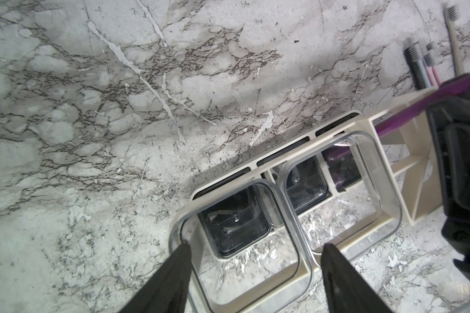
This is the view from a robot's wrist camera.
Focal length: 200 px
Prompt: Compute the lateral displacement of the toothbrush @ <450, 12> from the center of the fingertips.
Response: 11.2 in right

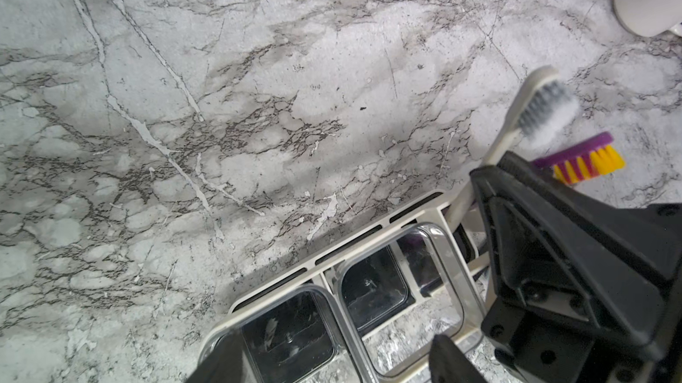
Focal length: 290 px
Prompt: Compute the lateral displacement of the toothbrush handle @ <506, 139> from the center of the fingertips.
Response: 3.0 in right

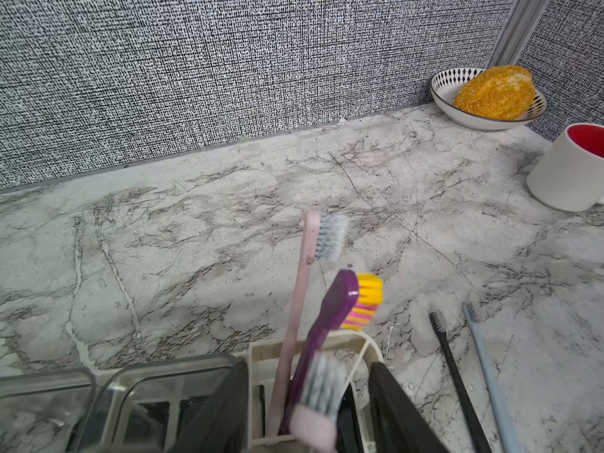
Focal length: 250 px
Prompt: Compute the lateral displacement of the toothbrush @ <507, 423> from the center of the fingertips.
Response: 6.6 in right

